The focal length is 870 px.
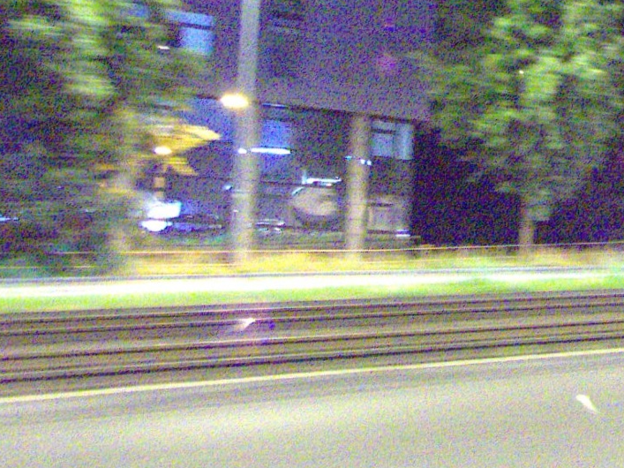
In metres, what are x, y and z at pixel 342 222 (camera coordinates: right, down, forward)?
(1.49, -0.55, 40.74)

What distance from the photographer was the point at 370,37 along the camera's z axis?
1584 inches

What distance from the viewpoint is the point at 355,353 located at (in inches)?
326

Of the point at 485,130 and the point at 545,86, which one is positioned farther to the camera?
the point at 485,130

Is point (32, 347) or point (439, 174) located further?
point (439, 174)

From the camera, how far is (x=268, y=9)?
1532 inches

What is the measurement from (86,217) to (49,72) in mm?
4295

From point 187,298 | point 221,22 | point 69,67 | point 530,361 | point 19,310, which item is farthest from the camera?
point 221,22

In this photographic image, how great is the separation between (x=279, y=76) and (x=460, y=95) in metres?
10.5

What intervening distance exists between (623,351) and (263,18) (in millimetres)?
33033

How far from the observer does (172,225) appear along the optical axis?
39.0 meters

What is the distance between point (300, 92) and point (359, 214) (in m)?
5.99

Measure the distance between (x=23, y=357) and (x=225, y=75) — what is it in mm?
30837

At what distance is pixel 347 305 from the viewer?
13.6 m

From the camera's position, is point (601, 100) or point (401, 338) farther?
point (601, 100)

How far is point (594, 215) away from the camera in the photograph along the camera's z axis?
45.0 m

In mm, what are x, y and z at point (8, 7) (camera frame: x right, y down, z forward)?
(-7625, -5656, 24497)

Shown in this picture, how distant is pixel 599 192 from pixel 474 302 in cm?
3221

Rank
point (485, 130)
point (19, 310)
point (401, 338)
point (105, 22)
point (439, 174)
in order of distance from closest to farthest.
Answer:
point (401, 338) < point (19, 310) < point (105, 22) < point (485, 130) < point (439, 174)

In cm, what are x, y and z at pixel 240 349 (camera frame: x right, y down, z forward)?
(-59, 97, 798)

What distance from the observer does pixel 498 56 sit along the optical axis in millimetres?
28279

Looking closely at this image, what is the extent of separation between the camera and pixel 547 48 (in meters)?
28.7

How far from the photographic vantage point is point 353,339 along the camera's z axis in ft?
31.8
